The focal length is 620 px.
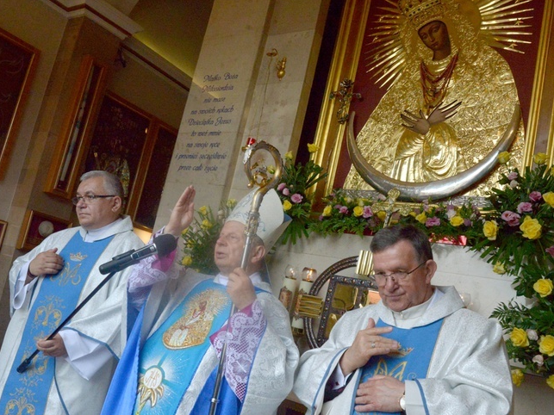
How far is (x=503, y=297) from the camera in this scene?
14.0 ft

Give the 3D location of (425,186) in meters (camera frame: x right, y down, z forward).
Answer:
(1.20, -0.17, 5.02)

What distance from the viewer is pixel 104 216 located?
13.3 feet

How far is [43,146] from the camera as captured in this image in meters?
7.83

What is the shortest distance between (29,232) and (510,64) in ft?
18.7

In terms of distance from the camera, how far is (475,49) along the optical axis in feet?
17.6

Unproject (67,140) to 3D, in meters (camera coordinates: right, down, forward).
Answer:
(-2.65, -0.85, 7.92)

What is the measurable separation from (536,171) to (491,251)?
0.64 m

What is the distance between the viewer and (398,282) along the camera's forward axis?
2.62 meters

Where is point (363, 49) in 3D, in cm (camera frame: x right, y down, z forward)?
(85, -156, 610)

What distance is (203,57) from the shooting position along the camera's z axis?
22.9 ft

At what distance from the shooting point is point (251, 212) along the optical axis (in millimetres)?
2817

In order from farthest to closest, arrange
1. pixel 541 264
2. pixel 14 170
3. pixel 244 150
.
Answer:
pixel 14 170, pixel 244 150, pixel 541 264

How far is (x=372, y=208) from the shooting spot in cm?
490

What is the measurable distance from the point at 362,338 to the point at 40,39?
7.03 metres

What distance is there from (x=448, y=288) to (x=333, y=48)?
4006 mm

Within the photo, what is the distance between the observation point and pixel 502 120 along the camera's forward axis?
4.99m

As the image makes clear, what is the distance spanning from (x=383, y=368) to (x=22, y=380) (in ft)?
7.51

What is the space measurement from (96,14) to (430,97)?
490 cm

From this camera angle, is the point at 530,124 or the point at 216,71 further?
the point at 216,71

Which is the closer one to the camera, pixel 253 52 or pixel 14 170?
pixel 253 52

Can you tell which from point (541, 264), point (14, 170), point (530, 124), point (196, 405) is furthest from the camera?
point (14, 170)

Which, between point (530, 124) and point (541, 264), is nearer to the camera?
point (541, 264)
